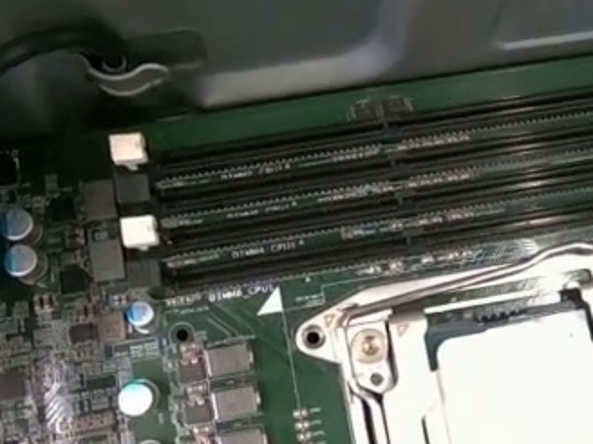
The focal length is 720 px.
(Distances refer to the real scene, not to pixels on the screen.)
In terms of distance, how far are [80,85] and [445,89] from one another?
92mm

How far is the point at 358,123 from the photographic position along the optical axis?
18.6 centimetres

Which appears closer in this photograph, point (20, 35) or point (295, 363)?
point (20, 35)

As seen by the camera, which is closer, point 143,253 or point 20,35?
point 20,35

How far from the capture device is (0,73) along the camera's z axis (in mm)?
151

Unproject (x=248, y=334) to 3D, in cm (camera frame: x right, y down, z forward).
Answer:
(-1.2, 2.8, 17.8)

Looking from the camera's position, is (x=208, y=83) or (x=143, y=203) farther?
(x=208, y=83)

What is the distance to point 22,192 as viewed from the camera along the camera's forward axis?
0.613ft

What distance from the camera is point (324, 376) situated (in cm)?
17.5

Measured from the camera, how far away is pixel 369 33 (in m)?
0.176

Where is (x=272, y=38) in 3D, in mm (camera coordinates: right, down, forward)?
(-6, -43, 173)

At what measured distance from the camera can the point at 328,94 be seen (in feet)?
0.632

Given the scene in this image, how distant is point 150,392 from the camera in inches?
6.58

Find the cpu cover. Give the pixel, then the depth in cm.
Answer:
(380, 421), 16.8 cm

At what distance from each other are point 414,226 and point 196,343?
0.205 feet

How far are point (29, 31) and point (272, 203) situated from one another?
68mm

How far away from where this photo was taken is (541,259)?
17.9cm

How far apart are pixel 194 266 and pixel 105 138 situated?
0.042 metres
